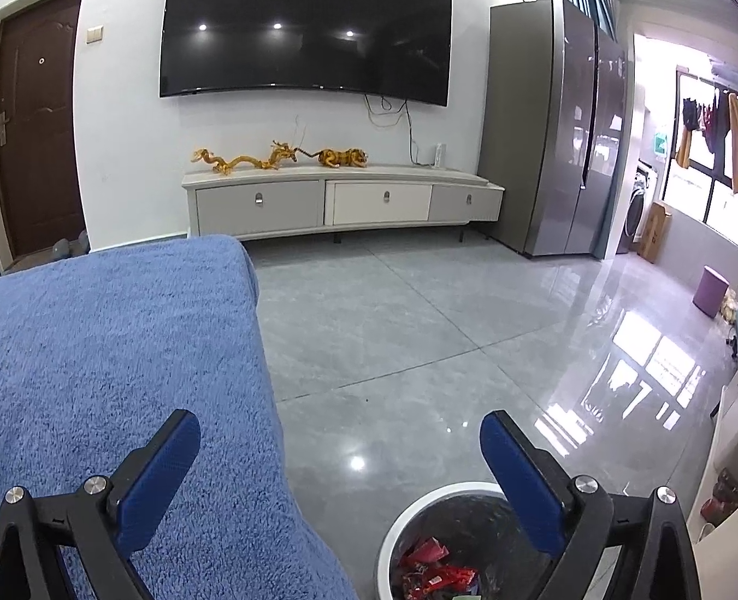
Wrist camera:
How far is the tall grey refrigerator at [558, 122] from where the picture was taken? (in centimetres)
150.9 cm
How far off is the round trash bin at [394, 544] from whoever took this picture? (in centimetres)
30.7 cm
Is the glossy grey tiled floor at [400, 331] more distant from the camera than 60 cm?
yes
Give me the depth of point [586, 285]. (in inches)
70.9 in
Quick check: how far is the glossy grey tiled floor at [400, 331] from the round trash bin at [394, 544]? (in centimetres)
86.4 cm
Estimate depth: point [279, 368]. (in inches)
36.2 in
